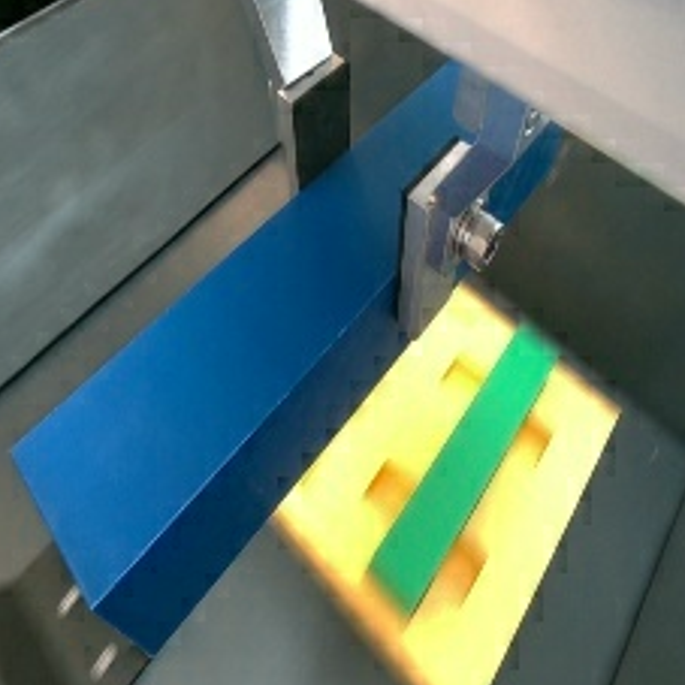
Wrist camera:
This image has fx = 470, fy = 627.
For this image, determine the depth of the point at (279,230). [centimetres]
Roughly 13.9 cm.
Depth of the point at (146,43) from the viewer, in centimetres?
I'd estimate 53.1 cm.
how far away is the point at (89,110) from the camera in this shot
[centimetres]
Estimated at 50.2 cm.
